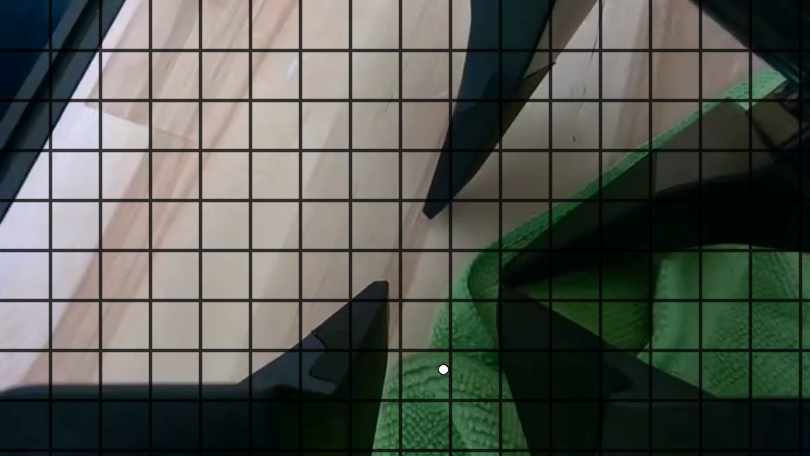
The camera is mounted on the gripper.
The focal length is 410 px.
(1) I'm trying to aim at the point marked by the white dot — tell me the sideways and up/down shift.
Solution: left: 0.0 cm, down: 1.8 cm
